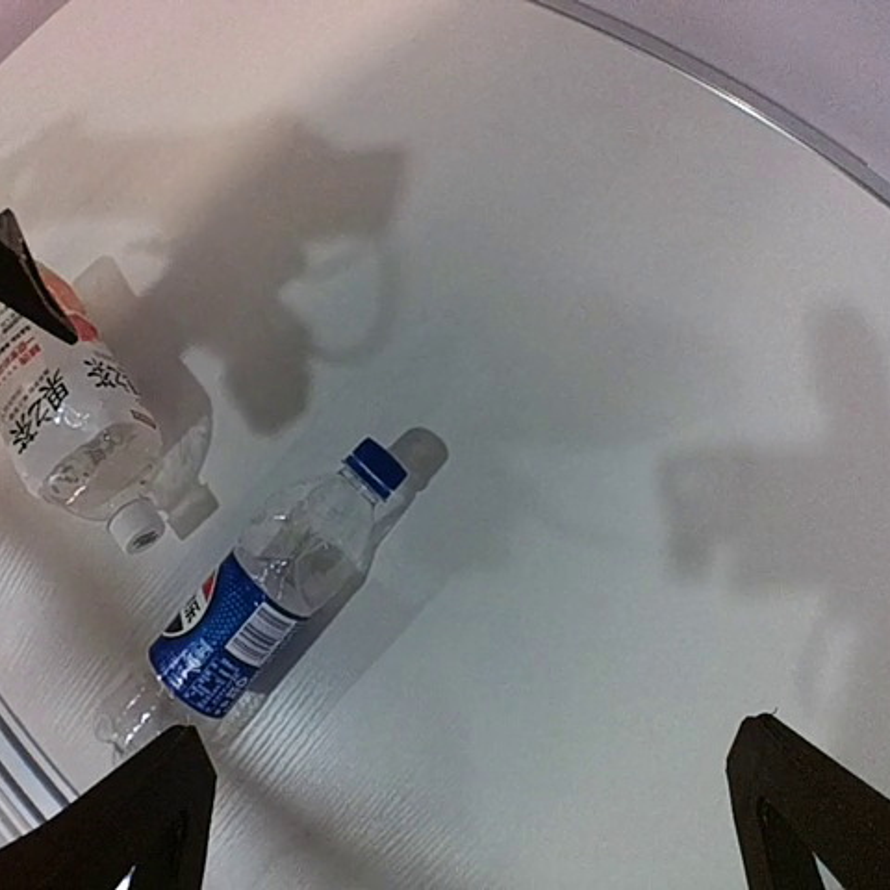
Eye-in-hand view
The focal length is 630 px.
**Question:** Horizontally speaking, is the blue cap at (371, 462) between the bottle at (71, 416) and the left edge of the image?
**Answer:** no

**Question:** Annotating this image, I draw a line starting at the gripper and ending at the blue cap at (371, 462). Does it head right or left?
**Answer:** left

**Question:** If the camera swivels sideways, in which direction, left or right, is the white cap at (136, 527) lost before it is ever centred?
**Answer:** right

